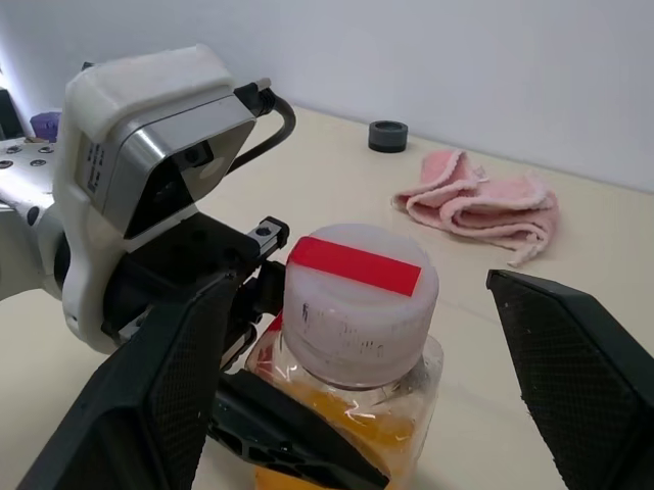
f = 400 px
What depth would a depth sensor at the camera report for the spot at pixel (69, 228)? 0.123 m
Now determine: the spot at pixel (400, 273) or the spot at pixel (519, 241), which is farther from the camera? the spot at pixel (519, 241)
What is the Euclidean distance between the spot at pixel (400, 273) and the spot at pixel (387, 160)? 0.542 m
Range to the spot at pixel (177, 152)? 0.101 m
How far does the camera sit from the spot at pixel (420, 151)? 0.663 m
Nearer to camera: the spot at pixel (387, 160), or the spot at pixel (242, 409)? the spot at pixel (242, 409)
